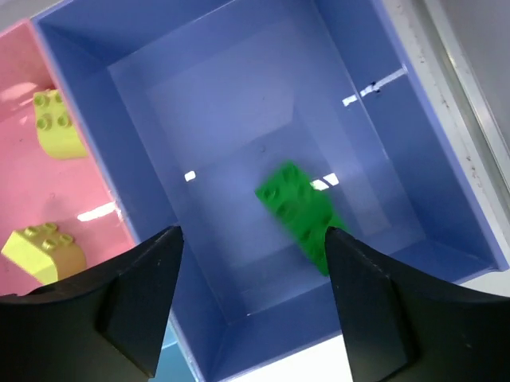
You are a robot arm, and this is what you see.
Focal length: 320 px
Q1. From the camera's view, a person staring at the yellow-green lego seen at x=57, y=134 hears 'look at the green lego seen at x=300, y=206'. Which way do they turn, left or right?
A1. Right

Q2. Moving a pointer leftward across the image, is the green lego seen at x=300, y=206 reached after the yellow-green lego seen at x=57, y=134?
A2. No

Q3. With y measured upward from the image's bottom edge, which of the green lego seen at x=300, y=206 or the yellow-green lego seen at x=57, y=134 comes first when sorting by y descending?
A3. The yellow-green lego

